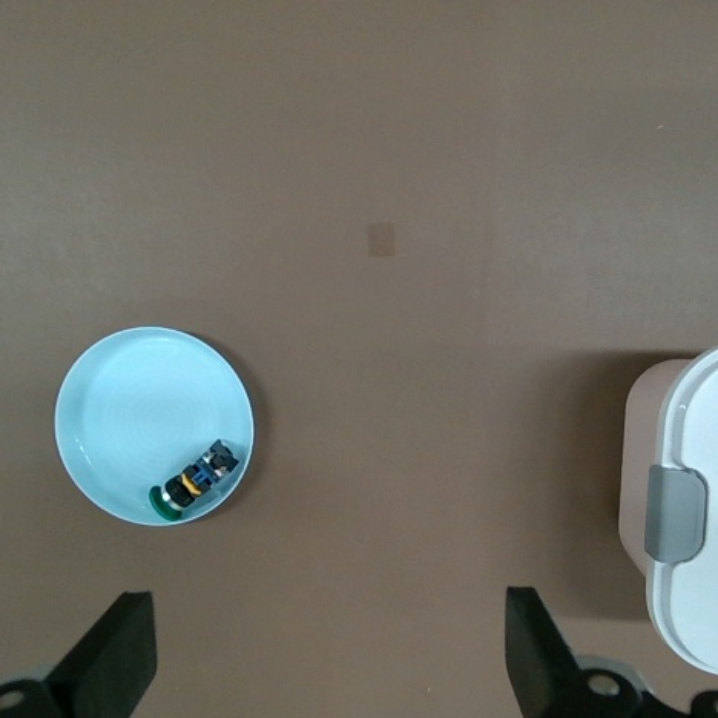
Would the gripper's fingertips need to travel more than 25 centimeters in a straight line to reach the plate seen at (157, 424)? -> yes
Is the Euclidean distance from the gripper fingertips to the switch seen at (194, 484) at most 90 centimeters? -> yes
